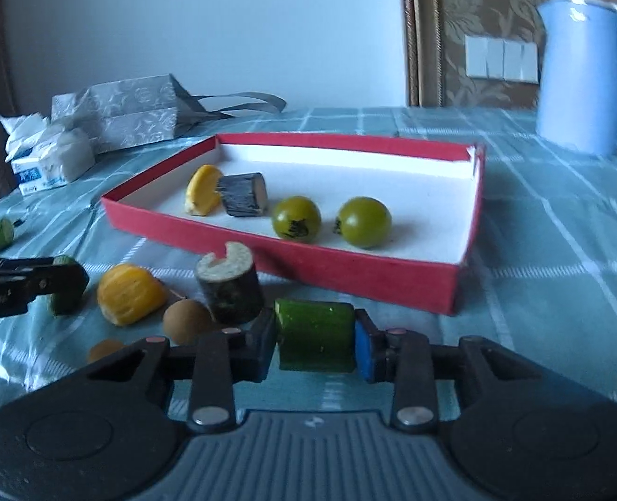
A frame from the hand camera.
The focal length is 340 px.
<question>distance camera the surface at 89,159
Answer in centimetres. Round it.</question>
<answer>51 centimetres, roughly.</answer>
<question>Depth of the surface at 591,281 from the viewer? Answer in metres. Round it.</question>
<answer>That's 0.18 metres.</answer>
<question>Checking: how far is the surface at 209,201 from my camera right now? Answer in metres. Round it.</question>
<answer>0.30 metres or so.</answer>
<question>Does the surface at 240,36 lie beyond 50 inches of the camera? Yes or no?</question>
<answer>no</answer>
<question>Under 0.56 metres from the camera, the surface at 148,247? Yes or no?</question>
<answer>yes</answer>
